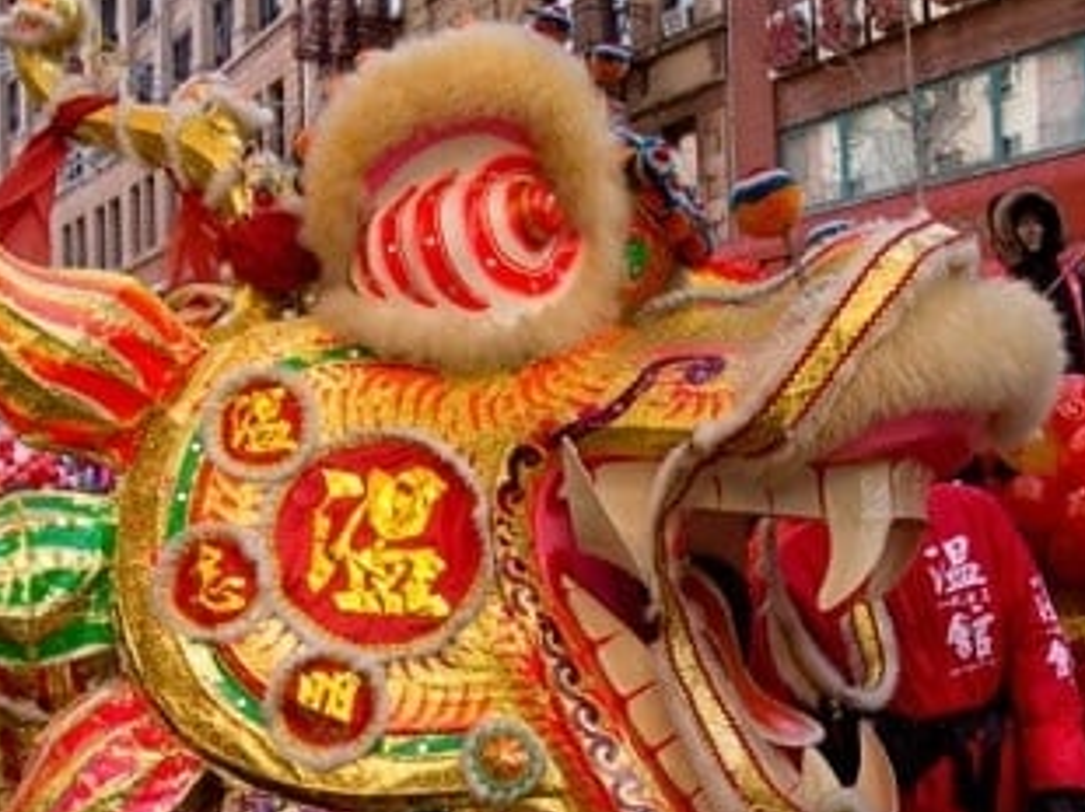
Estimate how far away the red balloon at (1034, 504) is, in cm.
564.1
